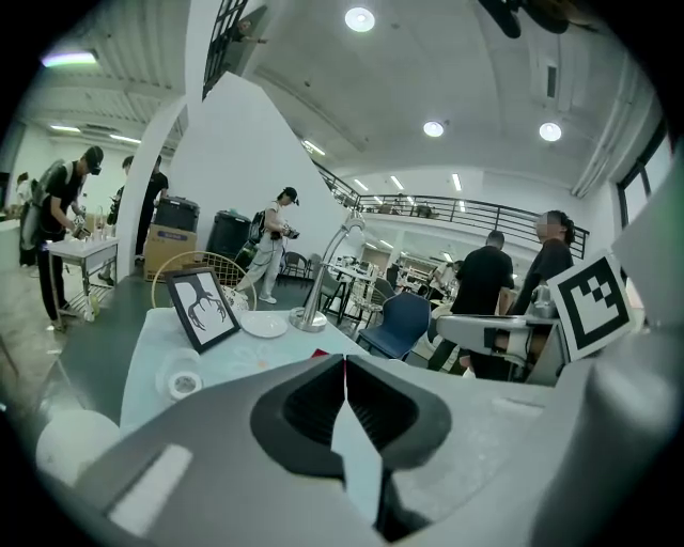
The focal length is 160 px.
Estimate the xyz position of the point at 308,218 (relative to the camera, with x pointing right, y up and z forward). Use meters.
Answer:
(-0.778, 1.258, 3.407)

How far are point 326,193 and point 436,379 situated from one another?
403.7cm

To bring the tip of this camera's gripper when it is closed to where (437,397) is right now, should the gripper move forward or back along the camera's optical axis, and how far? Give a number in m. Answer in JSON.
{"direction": "back", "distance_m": 0.058}

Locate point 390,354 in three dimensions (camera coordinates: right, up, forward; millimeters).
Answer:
(323, -544, 1023)

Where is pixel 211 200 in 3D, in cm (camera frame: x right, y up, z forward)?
(-209.7, 119.1, 199.5)

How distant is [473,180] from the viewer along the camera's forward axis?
3.36 metres

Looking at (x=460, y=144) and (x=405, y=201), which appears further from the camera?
(x=405, y=201)

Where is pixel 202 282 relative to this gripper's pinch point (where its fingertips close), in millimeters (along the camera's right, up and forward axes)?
(-382, 34, 238)

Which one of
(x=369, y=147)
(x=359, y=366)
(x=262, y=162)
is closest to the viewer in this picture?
(x=359, y=366)

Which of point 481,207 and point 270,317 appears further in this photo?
point 481,207

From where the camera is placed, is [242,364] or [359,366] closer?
[359,366]

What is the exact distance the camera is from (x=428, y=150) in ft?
11.34

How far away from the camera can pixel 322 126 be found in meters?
3.81

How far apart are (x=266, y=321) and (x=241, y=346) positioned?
0.491 feet

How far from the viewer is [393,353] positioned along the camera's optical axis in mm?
1038

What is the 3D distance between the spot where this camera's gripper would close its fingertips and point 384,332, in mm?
1342

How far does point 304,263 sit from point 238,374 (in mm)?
3394

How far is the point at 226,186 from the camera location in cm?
208.8

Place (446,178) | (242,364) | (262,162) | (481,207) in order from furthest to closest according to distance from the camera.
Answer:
(446,178)
(481,207)
(262,162)
(242,364)

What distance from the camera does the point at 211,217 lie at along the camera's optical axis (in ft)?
6.78

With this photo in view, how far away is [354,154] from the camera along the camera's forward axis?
4.75 meters

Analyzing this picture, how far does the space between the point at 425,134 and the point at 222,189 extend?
4865 mm

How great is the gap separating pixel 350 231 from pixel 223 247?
7.546ft

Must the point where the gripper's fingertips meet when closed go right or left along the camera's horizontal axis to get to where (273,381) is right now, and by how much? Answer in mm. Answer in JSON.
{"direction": "left", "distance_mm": 42}

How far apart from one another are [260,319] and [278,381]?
0.50 m

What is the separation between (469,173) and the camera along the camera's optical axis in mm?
3338

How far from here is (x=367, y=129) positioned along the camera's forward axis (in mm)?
3827
